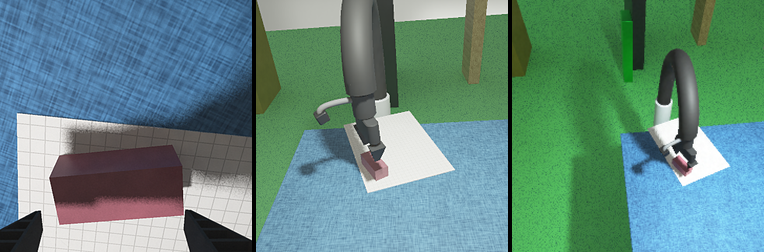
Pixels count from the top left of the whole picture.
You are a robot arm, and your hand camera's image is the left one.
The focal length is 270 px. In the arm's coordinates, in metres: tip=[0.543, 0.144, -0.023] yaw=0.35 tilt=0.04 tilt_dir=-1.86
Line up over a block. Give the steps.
Block: at (118, 185)
Spot straight below the gripper: (113, 190)
Offset right in the picture ≈ 0.002 m
Offset up in the picture ≈ 0.003 m
Picture right, in the arm's axes = (cos(yaw), sin(yaw)) = (cos(0.35), sin(0.35)) = (0.939, 0.343)
Picture up, in the arm's axes = (-sin(yaw), cos(yaw)) = (-0.343, 0.939)
Move = offset right × picture right + offset up × picture up = 0.002 × (0.939, 0.343) + 0.003 × (-0.343, 0.939) = (0.001, 0.004) m
Goal = tip + move = (0.543, 0.144) + (0.001, 0.004) = (0.544, 0.148) m
Distance to move = √(0.001² + 0.004²) = 0.004 m
Lined up already (within 0.02 m)? 0.004 < 0.02, so yes
